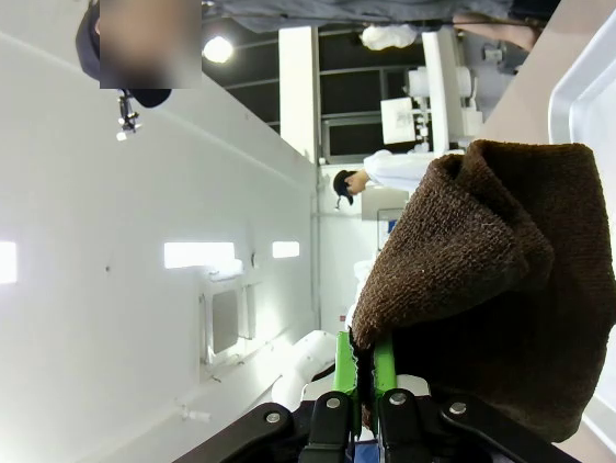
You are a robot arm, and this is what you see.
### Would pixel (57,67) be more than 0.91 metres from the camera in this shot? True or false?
True.

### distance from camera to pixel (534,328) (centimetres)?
Its depth is about 13 centimetres.

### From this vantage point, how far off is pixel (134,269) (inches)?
87 inches.

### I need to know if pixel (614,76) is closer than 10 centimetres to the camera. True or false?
False.

